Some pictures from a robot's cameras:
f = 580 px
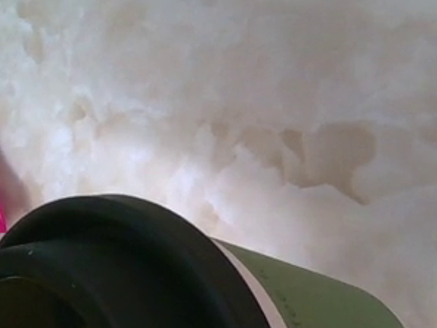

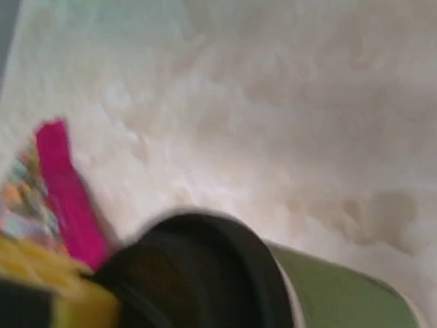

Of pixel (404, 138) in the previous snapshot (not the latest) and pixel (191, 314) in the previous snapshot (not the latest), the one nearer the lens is pixel (191, 314) in the previous snapshot (not the latest).
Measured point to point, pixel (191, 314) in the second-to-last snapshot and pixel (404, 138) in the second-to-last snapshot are 128 mm apart.
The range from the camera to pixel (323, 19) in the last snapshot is 309 mm.
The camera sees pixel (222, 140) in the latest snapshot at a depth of 349 mm.
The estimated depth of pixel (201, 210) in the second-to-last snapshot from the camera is 243 mm.
